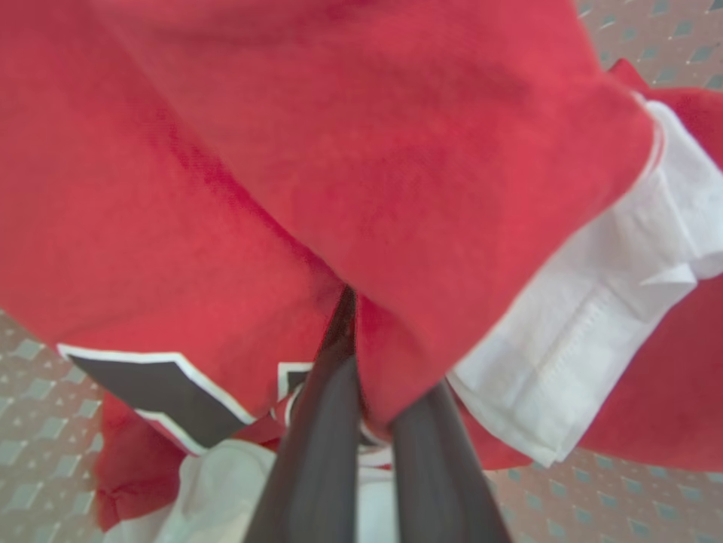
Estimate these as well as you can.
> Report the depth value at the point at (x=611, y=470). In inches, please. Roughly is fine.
~6 inches
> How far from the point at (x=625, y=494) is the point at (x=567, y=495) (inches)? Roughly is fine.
~1 inch
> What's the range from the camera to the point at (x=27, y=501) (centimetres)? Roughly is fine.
~10 centimetres
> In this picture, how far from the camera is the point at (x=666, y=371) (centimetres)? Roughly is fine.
~10 centimetres
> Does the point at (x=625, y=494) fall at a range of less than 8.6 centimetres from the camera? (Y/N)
N
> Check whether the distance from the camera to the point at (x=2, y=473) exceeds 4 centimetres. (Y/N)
Y
